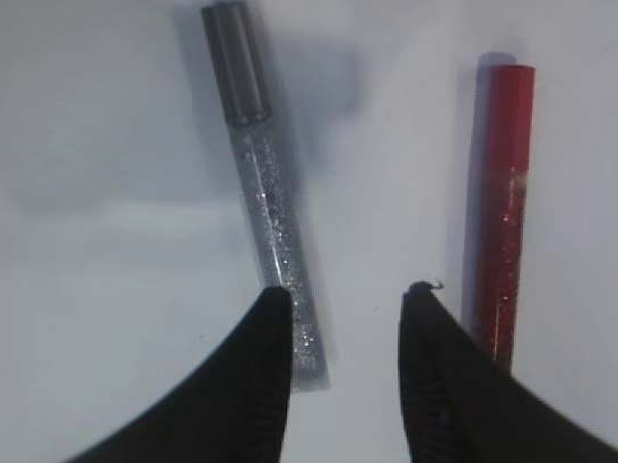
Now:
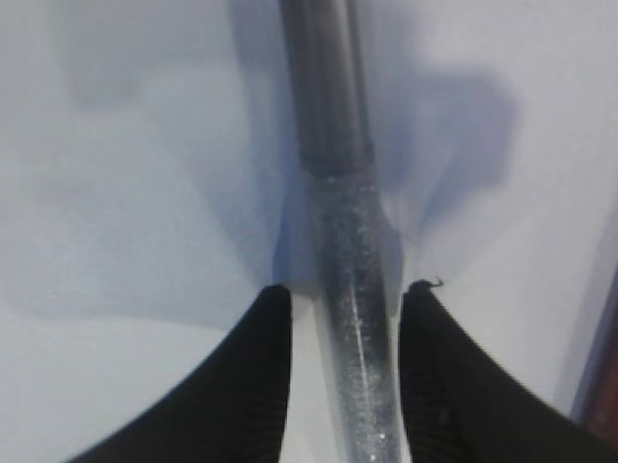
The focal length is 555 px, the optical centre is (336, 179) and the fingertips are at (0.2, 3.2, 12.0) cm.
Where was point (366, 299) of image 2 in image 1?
[278, 216]
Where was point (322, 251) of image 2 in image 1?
[244, 183]
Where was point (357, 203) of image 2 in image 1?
[262, 144]
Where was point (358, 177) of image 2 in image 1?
[261, 125]
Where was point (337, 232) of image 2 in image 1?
[249, 163]
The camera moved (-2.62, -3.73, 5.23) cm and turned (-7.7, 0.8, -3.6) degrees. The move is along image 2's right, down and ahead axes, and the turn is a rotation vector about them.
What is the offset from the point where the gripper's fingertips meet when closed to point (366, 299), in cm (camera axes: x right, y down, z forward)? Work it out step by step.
Match in image 1: (278, 216)
Lens distortion: small
Without the rotation = (278, 216) rotated by (7.7, -0.8, 3.6) degrees = (270, 137)
Disparity in y = 137 - 299 = -162 px
Pixels from centre = 137 - 179 = -42 px
Depth = (focal length * move down - pixels from centre * move ahead) / disparity = (555 * (-3.73) - (-42) * 5.23) / (-162) = (-2070.15 - (-219.66)) / (-162) = -1850.49 / (-162) = 11.4 cm
Right of the camera = (x - centre x) * depth / focal length = (366 - 336) * 11.4 / 555 = 0.6 cm
Down from the camera = (y - centre y) * depth / focal length = (299 - 179) * 11.4 / 555 = 2.5 cm
From the fingertips = (right, down, depth) - fingertips = (0.6, 2.5, 11.4) - (0.2, 3.2, 12.0) = (0.4, -0.7, -0.6) cm
Between the fingers? yes
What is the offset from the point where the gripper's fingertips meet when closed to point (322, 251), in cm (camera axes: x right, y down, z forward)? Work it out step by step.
Match in image 1: (244, 183)
Lens distortion: small
Without the rotation = (244, 183) rotated by (7.7, -0.8, 3.6) degrees = (237, 102)
Disparity in y = 102 - 251 = -149 px
Pixels from centre = 102 - 179 = -77 px
Depth = (focal length * move down - pixels from centre * move ahead) / disparity = (555 * (-3.73) - (-77) * 5.23) / (-149) = (-2070.15 - (-402.71)) / (-149) = -1667.44 / (-149) = 11.2 cm
Right of the camera = (x - centre x) * depth / focal length = (322 - 336) * 11.2 / 555 = -0.3 cm
Down from the camera = (y - centre y) * depth / focal length = (251 - 179) * 11.2 / 555 = 1.5 cm
From the fingertips = (right, down, depth) - fingertips = (-0.3, 1.5, 11.2) - (0.2, 3.2, 12.0) = (-0.5, -1.7, -0.8) cm
Between the fingers? no
